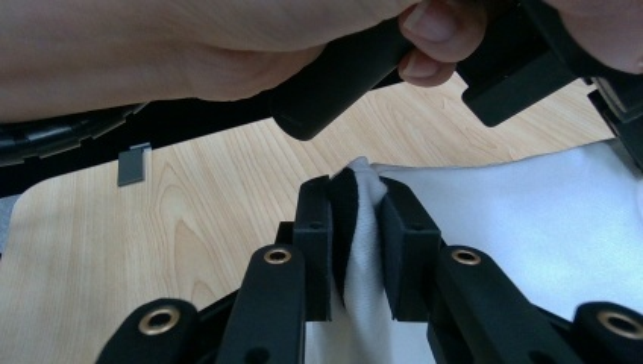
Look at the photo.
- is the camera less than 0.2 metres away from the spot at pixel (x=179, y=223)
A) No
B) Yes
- A
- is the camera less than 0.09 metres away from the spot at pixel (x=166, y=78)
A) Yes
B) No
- A
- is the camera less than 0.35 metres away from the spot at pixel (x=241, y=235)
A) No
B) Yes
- B
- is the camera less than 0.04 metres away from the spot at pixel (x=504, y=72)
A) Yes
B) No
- B
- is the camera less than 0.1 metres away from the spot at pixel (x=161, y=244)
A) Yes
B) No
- B
